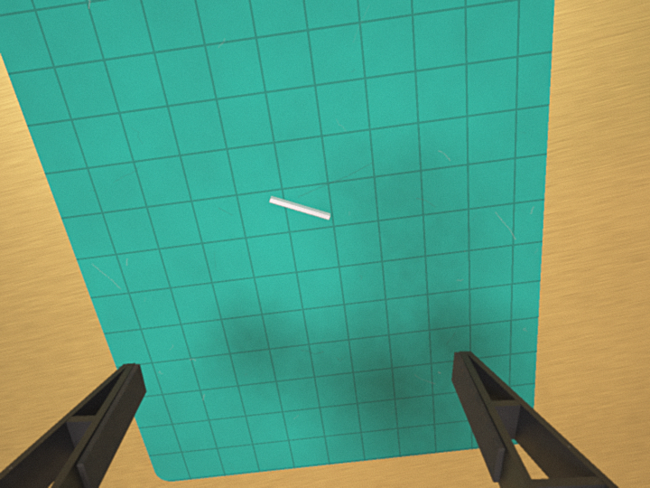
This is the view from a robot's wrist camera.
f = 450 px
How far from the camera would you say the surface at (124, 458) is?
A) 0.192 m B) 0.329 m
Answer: B
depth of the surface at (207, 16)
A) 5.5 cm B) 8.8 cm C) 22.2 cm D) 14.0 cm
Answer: C
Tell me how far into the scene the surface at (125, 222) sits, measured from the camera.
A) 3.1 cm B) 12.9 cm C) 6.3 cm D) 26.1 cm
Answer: D
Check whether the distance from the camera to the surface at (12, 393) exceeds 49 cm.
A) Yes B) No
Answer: B
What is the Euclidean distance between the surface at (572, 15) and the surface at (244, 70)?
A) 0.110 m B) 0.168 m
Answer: B
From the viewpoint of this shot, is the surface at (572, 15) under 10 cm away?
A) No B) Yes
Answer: A
